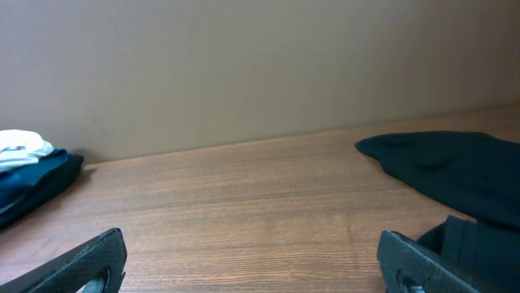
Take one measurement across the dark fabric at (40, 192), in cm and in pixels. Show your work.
Physical span ≈ 4.6 cm
Opposite edges: (34, 183), (47, 201)
Apparent span = √((47 - 34)² + (201 - 183)²) = 22 px
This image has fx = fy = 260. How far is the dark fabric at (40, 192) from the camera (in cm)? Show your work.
Distance = focal length · physical span / apparent span = 260 · 4.6 / 22 = 54.4 cm
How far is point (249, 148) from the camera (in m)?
0.608
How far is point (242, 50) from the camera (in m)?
0.547
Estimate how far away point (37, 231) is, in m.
0.469
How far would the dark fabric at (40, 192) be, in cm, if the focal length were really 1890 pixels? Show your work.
Distance = focal length · physical span / apparent span = 1890 · 4.6 / 22 = 395.2 cm
